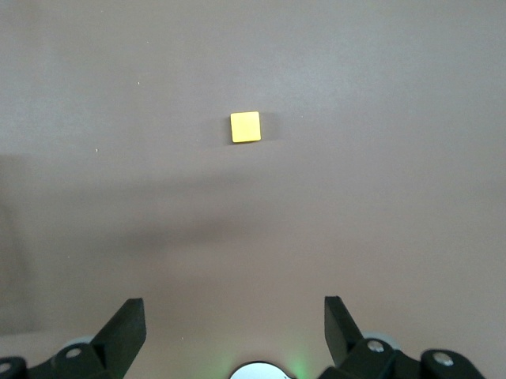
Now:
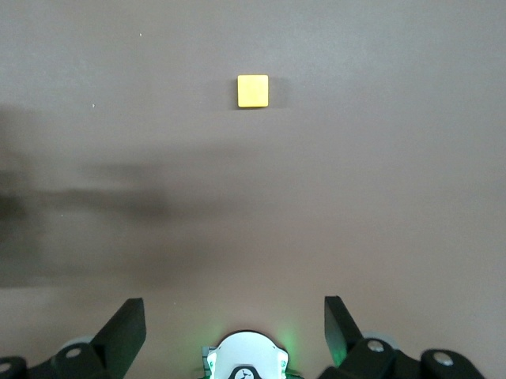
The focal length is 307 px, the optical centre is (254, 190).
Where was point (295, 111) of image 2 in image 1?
[287, 142]
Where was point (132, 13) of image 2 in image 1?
[130, 65]
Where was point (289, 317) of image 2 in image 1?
[298, 345]
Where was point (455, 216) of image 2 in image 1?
[451, 231]
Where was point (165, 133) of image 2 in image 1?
[165, 171]
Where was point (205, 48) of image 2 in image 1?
[199, 91]
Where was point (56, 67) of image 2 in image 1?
[61, 117]
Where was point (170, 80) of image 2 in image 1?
[167, 121]
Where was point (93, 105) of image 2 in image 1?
[96, 149]
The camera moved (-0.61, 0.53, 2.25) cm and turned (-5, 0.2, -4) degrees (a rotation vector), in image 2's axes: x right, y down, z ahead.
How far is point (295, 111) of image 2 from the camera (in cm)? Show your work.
Same point in image 1: (287, 142)
Lens distortion: small
Without the rotation = (287, 142) rotated by (5, -0.2, 4) degrees = (291, 117)
Shift in y = 117 - 111 = 6 px, too small to triangulate
Depth by eye: about 55.5 cm
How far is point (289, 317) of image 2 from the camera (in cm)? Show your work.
Same point in image 1: (298, 345)
Lens distortion: small
Without the rotation = (298, 345) rotated by (5, -0.2, 4) degrees = (286, 315)
Shift in x = 286 - 289 = -3 px, too small to triangulate
Depth by eye: about 68.9 cm
